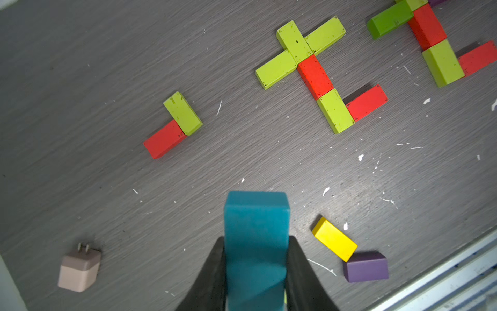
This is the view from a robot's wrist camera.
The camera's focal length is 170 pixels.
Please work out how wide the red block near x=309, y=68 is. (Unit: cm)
Something like 3.4 centimetres.

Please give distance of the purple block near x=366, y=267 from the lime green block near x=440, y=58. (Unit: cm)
roughly 31.5 centimetres

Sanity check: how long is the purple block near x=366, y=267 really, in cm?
6.4 centimetres, roughly.

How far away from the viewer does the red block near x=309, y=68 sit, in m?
Approximately 0.265 metres.

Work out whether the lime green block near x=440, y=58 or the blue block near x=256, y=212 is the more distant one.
The lime green block is deeper.

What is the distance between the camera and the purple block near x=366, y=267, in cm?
It's 25.7 centimetres away.

